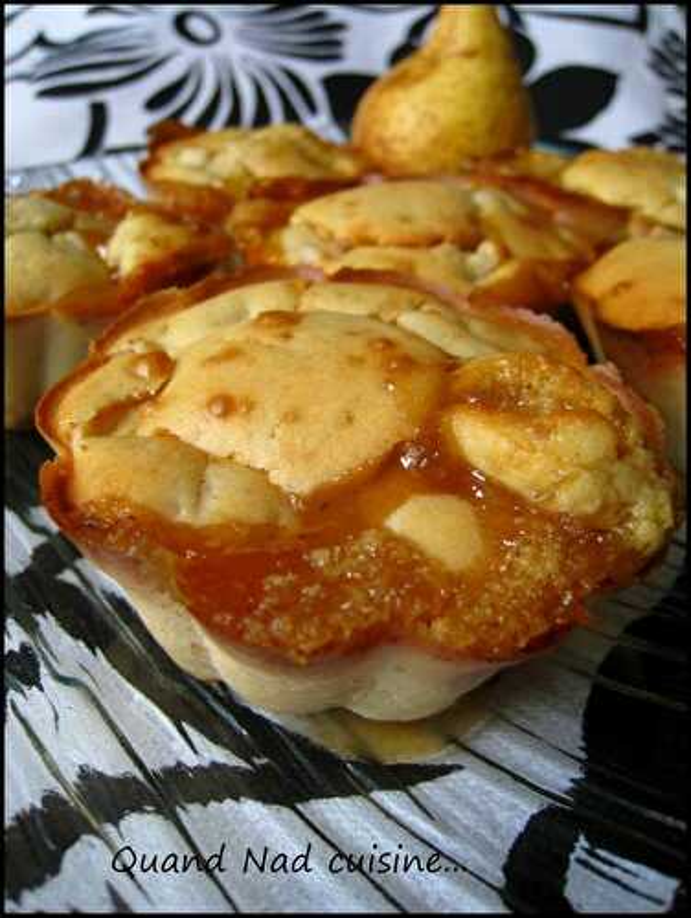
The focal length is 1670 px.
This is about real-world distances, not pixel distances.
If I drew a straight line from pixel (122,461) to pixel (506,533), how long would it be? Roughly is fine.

2 inches

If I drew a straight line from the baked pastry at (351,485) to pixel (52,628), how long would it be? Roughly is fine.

2 inches

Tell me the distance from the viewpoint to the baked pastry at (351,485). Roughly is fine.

9 inches

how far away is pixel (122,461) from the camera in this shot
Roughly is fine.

9 inches

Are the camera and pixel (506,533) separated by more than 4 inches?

yes

